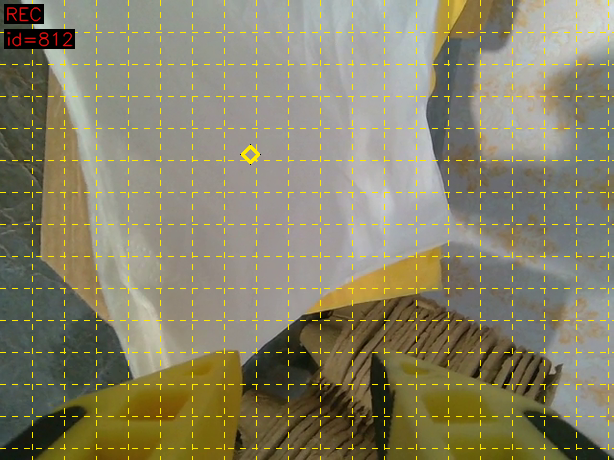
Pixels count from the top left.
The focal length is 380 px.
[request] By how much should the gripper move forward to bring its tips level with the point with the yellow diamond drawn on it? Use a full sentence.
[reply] Along where the gripper points, the separation between its tips and the point with the yellow diamond drawn on it is 4.9 cm.
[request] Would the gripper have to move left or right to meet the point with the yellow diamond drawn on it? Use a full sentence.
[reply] With the gripper as reference, the point with the yellow diamond drawn on it sits to the left.
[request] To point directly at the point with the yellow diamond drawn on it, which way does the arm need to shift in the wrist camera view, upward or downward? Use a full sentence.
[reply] For the fingers to point right at the point with the yellow diamond drawn on it, the wrist-cam view says move up.
